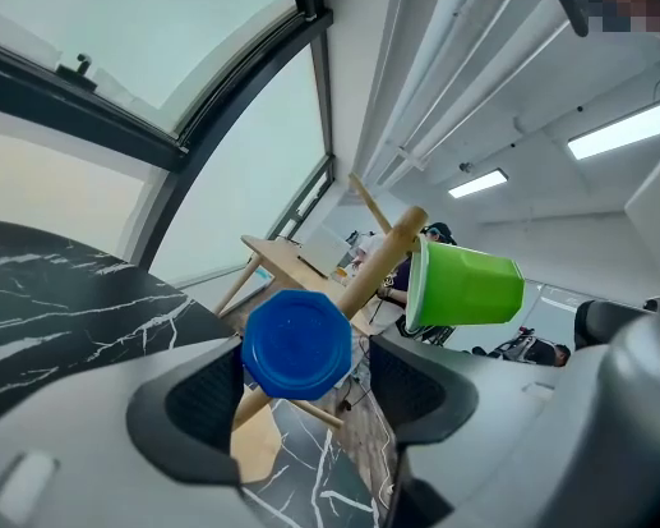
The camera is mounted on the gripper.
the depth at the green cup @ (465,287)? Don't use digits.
one hundred eleven millimetres
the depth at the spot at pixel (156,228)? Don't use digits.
five hundred sixty-seven millimetres
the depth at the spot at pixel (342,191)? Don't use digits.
three thousand two hundred seventy-four millimetres
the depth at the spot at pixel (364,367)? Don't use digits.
one thousand nine hundred eighty-four millimetres
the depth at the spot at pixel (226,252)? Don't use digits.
one thousand five hundred seventy-five millimetres
